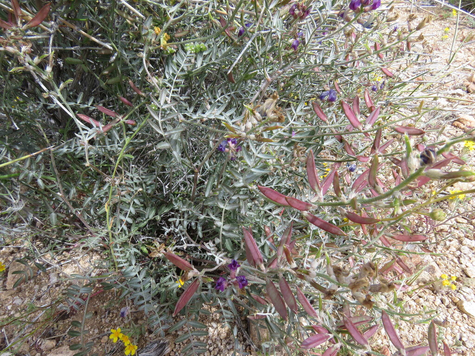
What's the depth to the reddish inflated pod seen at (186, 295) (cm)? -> Around 21.5 cm.
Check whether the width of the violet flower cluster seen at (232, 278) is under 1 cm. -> No.
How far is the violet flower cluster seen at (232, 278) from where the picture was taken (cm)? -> Around 23.4 cm.
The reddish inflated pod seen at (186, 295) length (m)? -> Around 0.028 m.
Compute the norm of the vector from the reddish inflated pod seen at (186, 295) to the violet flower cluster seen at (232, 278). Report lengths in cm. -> Around 3.4 cm.
